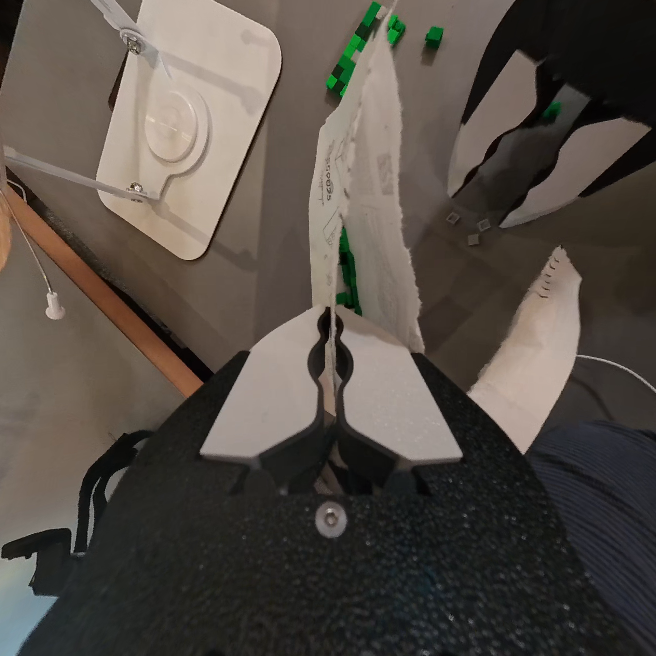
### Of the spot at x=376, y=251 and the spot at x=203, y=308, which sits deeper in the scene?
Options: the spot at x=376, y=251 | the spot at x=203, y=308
the spot at x=203, y=308

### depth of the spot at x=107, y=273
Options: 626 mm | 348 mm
348 mm

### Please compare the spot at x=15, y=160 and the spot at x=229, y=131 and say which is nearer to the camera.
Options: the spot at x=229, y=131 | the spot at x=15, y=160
the spot at x=15, y=160

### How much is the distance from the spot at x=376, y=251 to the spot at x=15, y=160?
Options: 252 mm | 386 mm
252 mm

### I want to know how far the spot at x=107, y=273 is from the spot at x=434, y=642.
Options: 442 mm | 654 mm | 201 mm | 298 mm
442 mm

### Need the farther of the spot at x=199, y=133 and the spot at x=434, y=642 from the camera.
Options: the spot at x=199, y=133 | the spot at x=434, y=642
the spot at x=199, y=133

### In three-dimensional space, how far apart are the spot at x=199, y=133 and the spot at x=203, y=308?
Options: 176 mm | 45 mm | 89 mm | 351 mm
176 mm

